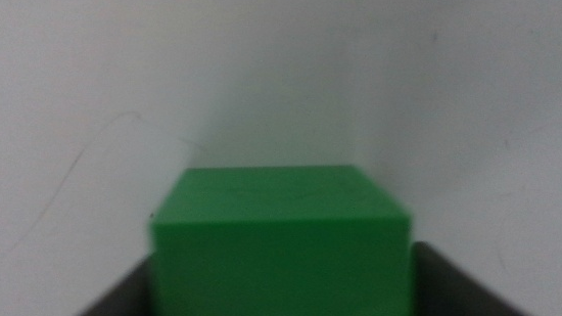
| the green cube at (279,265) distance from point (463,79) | 8.8 centimeters |
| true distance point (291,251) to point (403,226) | 2.6 centimeters |
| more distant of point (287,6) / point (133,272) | point (287,6) |
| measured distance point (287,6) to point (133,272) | 8.7 centimeters |
